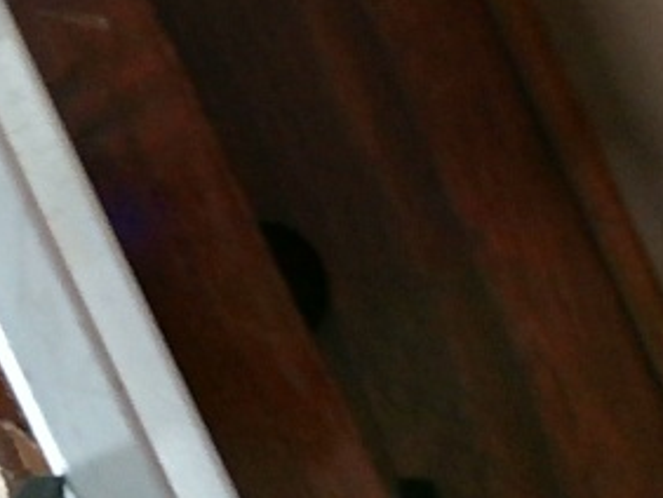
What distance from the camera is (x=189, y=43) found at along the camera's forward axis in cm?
26.7

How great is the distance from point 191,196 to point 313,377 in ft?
0.154

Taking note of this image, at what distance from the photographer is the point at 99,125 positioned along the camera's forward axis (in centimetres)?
18.0

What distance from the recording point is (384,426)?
29.6 cm

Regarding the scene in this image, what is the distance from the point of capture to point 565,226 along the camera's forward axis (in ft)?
0.989

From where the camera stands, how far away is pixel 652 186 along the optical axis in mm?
286

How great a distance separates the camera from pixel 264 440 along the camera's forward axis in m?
0.197

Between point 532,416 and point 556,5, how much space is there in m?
0.133

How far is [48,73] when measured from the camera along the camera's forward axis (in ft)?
0.577

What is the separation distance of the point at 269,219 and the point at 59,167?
13.2 cm

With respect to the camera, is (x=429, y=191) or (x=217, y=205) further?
(x=429, y=191)

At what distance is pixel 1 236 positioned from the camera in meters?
0.147

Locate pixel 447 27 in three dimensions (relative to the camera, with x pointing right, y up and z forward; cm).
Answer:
(3.6, 7.0, 28.4)

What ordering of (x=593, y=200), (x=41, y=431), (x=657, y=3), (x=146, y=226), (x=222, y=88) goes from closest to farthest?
1. (x=41, y=431)
2. (x=146, y=226)
3. (x=657, y=3)
4. (x=222, y=88)
5. (x=593, y=200)

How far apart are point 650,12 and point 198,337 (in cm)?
14.7

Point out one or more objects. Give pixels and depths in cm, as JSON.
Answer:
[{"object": "long white bar handle", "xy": [31, 283], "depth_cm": 14.9}]

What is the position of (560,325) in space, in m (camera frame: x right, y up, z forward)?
(0.075, -0.024, 0.305)

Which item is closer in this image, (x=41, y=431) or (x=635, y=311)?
(x=41, y=431)
